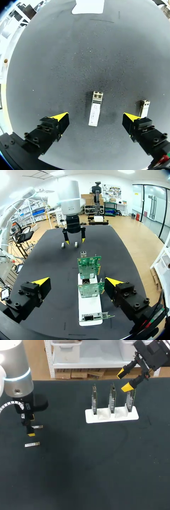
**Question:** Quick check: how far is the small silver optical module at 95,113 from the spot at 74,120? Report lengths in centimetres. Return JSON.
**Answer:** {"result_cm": 4.3}

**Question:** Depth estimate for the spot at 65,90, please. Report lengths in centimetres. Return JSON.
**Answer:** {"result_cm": 12.3}

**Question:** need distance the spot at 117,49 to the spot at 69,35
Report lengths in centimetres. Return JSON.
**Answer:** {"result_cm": 9.9}

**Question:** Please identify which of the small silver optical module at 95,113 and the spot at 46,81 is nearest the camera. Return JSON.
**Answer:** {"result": "small silver optical module at 95,113"}

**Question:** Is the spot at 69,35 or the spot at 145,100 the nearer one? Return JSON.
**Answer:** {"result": "spot at 145,100"}

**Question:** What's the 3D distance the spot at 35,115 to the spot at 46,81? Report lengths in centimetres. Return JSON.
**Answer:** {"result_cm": 8.6}

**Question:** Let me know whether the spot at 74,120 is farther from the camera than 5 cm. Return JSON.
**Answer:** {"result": true}

